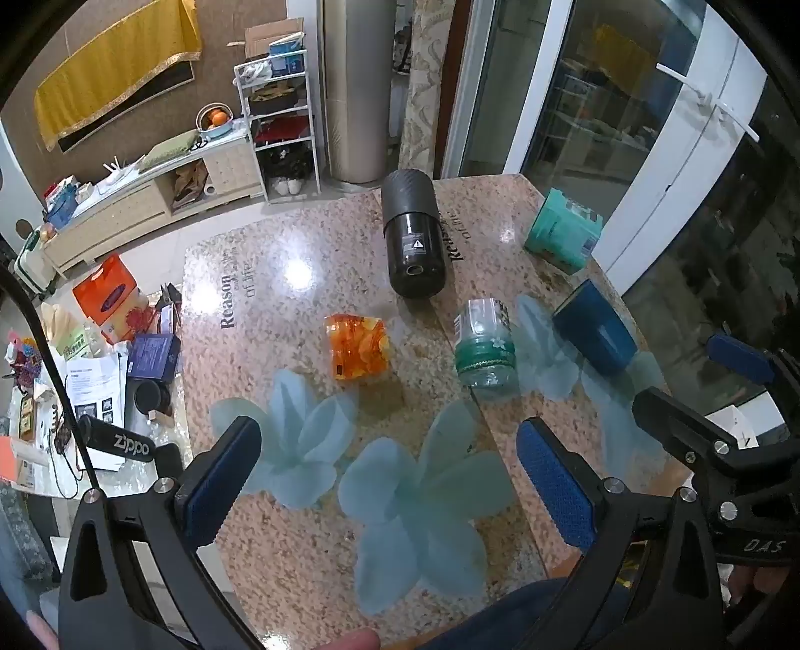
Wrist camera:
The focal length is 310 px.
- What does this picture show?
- A gripper is held over a speckled table with a flower design, on which lie a few containers and a crinkled packet, in a room with a cluttered side table and glass doors.
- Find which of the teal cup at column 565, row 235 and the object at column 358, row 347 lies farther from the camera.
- the teal cup
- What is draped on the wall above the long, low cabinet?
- A yellow cloth
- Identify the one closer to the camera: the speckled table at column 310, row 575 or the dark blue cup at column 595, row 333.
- the speckled table
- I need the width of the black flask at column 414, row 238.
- around 6.9 cm
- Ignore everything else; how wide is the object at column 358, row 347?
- around 5.4 cm
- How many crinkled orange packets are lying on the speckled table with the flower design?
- One
